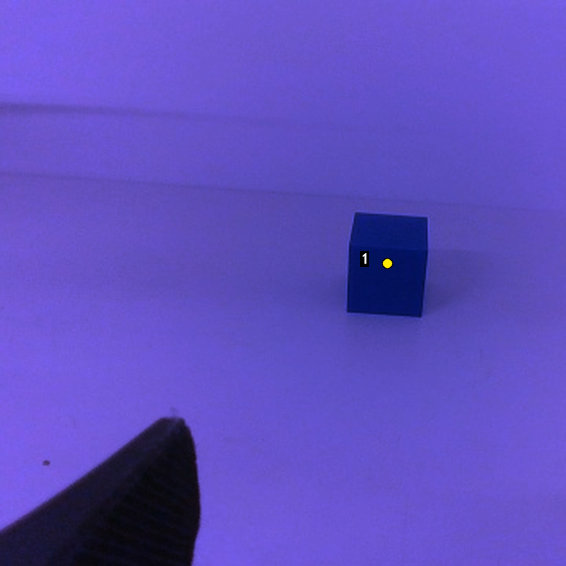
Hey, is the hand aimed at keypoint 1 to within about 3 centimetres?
Nope
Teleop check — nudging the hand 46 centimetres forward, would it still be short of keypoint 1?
Nope
